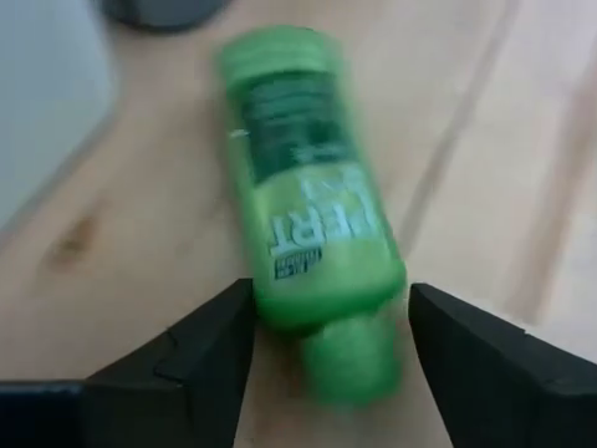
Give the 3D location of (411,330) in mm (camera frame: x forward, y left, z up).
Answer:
(112, -31, -30)

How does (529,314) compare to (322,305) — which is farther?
(529,314)

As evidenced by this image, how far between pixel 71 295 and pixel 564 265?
14.5 cm

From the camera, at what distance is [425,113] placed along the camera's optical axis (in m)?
0.139

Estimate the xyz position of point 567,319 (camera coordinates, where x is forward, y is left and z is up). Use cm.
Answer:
(11.9, -8.0, -2.8)

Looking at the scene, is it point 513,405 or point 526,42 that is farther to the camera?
point 526,42

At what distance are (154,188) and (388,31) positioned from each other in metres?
0.102

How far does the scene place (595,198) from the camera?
5.29 inches

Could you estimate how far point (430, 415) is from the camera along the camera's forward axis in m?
0.106

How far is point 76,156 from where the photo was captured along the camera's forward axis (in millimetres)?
119

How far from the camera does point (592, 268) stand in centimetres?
12.5

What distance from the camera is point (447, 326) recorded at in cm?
8.4

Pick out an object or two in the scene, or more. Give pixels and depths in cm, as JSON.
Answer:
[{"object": "bottle", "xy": [312, 213], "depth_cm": 9.0}]

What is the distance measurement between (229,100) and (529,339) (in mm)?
85

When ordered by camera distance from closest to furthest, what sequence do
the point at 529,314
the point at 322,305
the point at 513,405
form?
the point at 513,405 < the point at 322,305 < the point at 529,314

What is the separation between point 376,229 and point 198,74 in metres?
0.084

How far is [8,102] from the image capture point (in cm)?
8.8

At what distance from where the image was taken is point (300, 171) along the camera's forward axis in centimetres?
9.3
